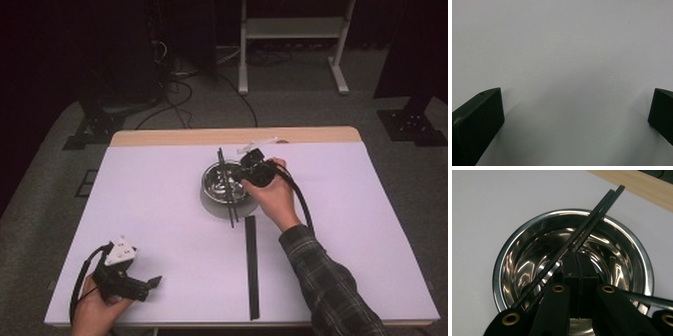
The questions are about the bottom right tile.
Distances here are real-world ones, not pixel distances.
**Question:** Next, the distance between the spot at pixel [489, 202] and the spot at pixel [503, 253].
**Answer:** ~6.4 inches.

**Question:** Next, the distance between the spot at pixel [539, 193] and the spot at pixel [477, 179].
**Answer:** ~5.6 inches.

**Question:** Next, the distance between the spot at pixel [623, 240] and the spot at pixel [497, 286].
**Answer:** ~5.0 inches.

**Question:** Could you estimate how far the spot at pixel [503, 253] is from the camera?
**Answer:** ~5.7 inches.

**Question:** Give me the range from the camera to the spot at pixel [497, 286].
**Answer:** ~5.0 inches.

